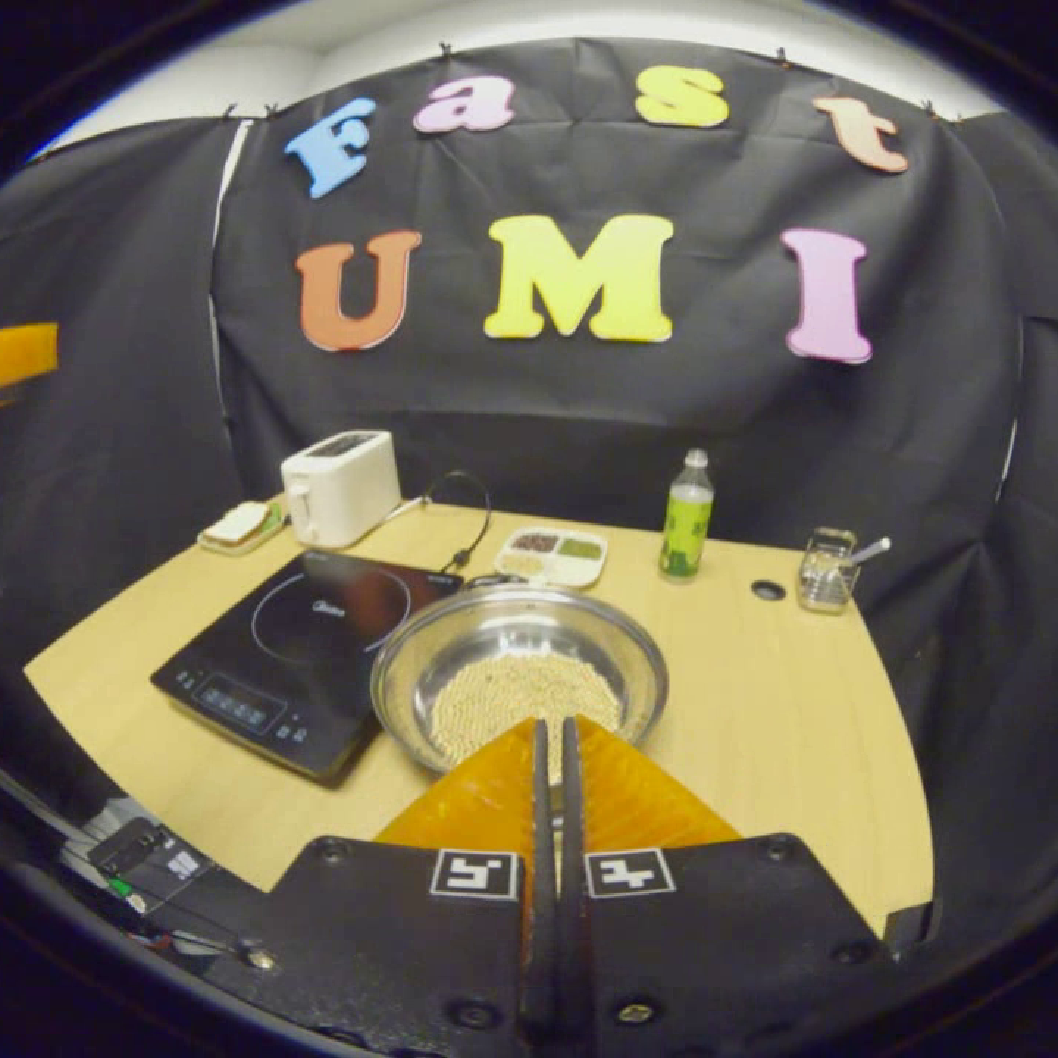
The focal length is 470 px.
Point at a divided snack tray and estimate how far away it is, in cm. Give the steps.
Location: (553, 557)
Edges: (501, 548), (604, 565)
Apparent span = sqrt((604 - 501)^2 + (565 - 548)^2) = 104 px
True span ≈ 16.5 cm
Distance from the camera = focal length * true span / apparent span = 470 * 16.5 / 104 = 74.6 cm
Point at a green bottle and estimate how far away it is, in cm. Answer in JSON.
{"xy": [686, 515], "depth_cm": 63.0}
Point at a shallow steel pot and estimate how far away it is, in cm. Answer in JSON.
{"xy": [522, 670], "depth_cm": 49.2}
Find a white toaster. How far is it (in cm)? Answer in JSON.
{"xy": [338, 485], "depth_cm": 69.8}
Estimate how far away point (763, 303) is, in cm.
70.0
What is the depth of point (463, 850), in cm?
7.5
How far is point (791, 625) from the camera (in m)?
0.589
